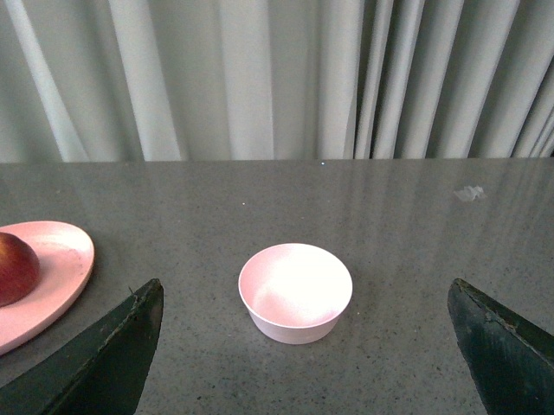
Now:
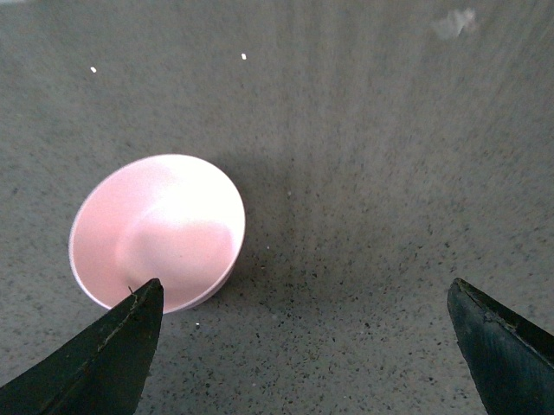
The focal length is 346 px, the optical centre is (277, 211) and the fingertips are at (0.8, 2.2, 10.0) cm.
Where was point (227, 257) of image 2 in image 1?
[335, 311]
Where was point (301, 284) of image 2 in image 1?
[385, 337]
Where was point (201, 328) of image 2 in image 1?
[315, 359]
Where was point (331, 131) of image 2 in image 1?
[394, 248]
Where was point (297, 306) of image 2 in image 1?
[384, 351]
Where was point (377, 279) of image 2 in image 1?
[441, 339]
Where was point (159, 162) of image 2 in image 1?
[288, 248]
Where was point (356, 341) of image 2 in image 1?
[431, 378]
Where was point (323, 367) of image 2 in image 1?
[409, 393]
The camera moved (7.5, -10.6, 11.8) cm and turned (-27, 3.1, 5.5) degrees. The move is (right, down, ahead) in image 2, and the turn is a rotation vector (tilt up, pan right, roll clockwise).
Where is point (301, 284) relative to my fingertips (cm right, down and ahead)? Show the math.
Match in image 1: (385, 337)
Lens distortion: small
Corrected for the turn = (385, 337) rotated by (27, -3.1, -5.5) degrees = (363, 159)
Parallax in y = 159 − 284 = -125 px
Pixels from centre = 159 − 211 = -52 px
Depth = (focal length × move down − pixels from centre × move ahead) ÷ parallax = (346 × (-10.6) − (-52) × 11.8) ÷ (-125) = (-3667.6 − (-613.6)) ÷ (-125) = -3054 ÷ (-125) = 24.4 cm
Right of the camera = (x − centre x) × depth ÷ focal length = (301 − 277) × 24.4 ÷ 346 = 1.7 cm
Down from the camera = (y − centre y) × depth ÷ focal length = (284 − 211) × 24.4 ÷ 346 = 5.1 cm
Offset = (right, down, depth) − fingertips = (1.7, 5.1, 24.4) − (0.8, 2.2, 10.0) = (0.9, 2.9, 14.4) cm
Would closing now pinch that exact spot? no
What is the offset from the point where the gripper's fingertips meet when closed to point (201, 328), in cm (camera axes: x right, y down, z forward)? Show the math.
Match in image 1: (315, 359)
Lens distortion: small
Corrected for the turn = (315, 359) rotated by (27, -3.1, -5.5) degrees = (299, 185)
Parallax in y = 185 − 328 = -143 px
Pixels from centre = 185 − 211 = -26 px
Depth = (focal length × move down − pixels from centre × move ahead) ÷ parallax = (346 × (-10.6) − (-26) × 11.8) ÷ (-143) = (-3667.6 − (-306.8)) ÷ (-143) = -3360.8 ÷ (-143) = 23.5 cm
Right of the camera = (x − centre x) × depth ÷ focal length = (201 − 277) × 23.5 ÷ 346 = -5.2 cm
Down from the camera = (y − centre y) × depth ÷ focal length = (328 − 211) × 23.5 ÷ 346 = 7.9 cm
Offset = (right, down, depth) − fingertips = (-5.2, 7.9, 23.5) − (0.8, 2.2, 10.0) = (-6.0, 5.7, 13.5) cm
Would closing now pinch that exact spot? no
